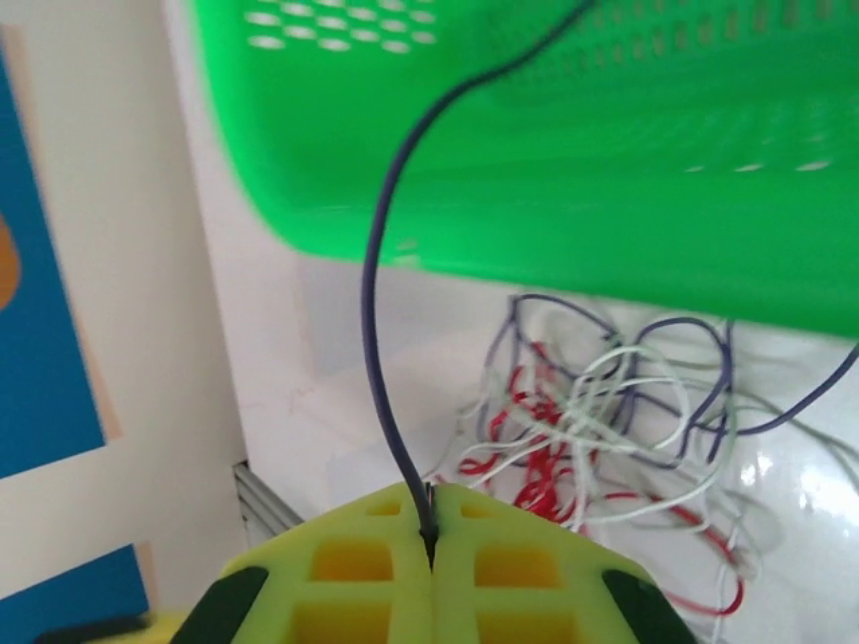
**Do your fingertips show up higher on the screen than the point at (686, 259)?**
No

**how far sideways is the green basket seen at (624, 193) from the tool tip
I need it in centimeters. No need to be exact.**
Right by 3cm

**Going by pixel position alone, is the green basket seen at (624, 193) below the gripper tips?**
No

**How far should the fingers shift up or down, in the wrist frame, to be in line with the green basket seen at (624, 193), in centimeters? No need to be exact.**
Up by 5cm

